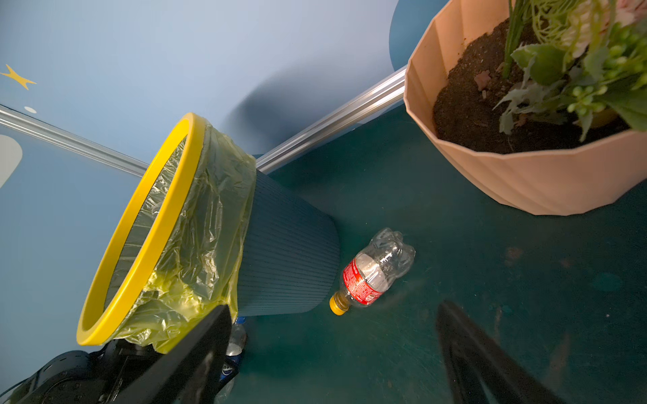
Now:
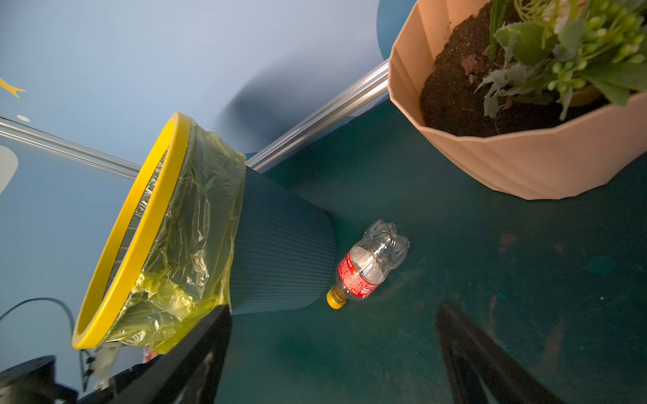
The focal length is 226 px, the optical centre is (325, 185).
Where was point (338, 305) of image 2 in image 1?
[340, 311]
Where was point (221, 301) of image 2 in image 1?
[228, 302]
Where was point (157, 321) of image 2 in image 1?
[164, 320]
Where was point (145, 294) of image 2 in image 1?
[155, 293]
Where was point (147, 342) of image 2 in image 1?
[151, 341]
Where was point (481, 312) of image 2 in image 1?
[486, 325]
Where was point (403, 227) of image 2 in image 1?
[409, 235]
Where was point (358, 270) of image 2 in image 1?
[363, 277]
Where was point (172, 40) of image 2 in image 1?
[187, 41]
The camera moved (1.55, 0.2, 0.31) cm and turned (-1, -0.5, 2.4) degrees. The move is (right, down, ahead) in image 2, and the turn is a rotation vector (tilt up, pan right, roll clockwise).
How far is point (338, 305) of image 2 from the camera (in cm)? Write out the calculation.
Same point in image 1: (340, 311)
Lens distortion: small, but non-square pixels can throw off triangulation
Depth by eye ≈ 36.1 cm
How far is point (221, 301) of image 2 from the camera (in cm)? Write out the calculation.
Same point in image 1: (228, 302)
Lens distortion: small, but non-square pixels can throw off triangulation
Depth by eye ≈ 25.5 cm
